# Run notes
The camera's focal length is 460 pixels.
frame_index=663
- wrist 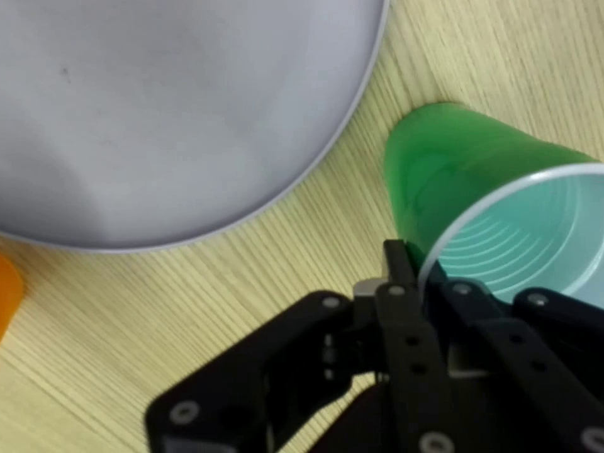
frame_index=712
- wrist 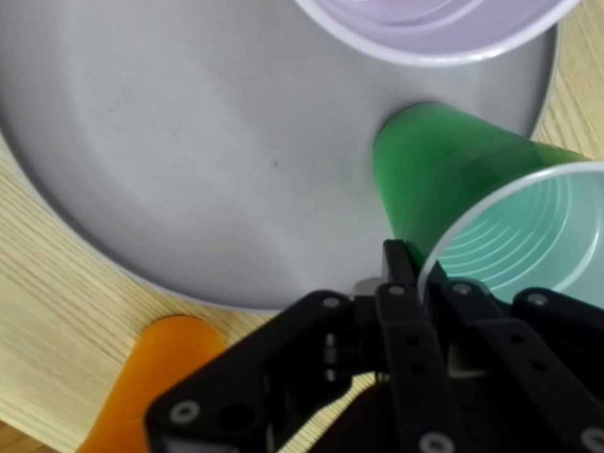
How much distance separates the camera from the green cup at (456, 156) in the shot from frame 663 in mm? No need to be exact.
163 millimetres
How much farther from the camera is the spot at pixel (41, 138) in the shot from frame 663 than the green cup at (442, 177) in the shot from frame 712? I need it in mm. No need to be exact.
70 millimetres
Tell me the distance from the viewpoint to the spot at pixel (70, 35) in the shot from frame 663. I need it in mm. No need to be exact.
209 millimetres
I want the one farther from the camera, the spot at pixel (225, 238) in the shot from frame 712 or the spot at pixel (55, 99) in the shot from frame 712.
the spot at pixel (225, 238) in the shot from frame 712
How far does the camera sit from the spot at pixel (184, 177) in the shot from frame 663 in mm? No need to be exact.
243 millimetres
